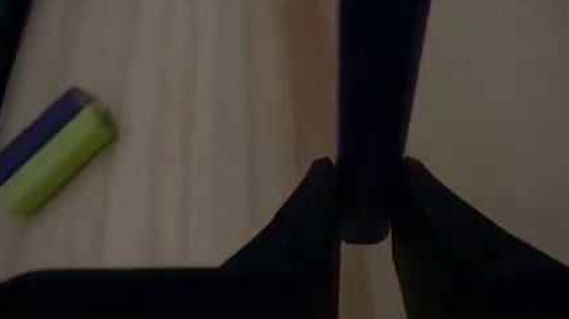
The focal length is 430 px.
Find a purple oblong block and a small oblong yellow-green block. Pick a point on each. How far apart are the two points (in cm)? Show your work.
Purple oblong block: pixel (7, 161), depth ≈ 26.4 cm
Small oblong yellow-green block: pixel (87, 133), depth ≈ 24.5 cm
Offset across the image ≈ 6.3 cm
Depth offset = 26.4 - 24.5 = 1.9 cm
Straight-line distance = sqrt(offset across the image^2 + depth offset^2) = sqrt(6.3^2 + 1.9^2) = 6.6 cm
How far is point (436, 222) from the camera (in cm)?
7.3
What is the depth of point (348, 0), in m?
0.067
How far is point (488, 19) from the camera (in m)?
0.184
